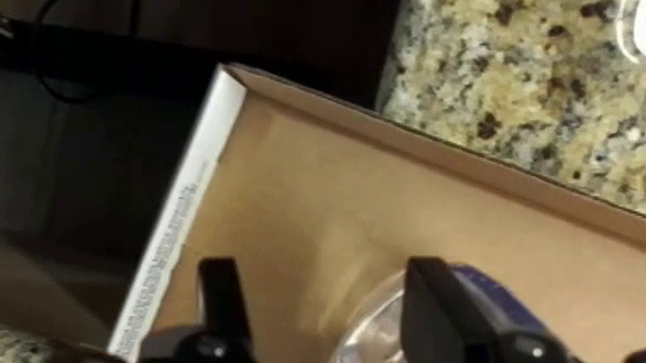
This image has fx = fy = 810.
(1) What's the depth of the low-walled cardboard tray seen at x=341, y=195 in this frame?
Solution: 379 mm
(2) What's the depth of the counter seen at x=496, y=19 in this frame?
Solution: 382 mm
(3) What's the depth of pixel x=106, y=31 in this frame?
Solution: 1298 mm
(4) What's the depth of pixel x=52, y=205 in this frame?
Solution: 1288 mm
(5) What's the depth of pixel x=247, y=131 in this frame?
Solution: 383 mm
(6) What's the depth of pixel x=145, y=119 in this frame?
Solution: 1282 mm
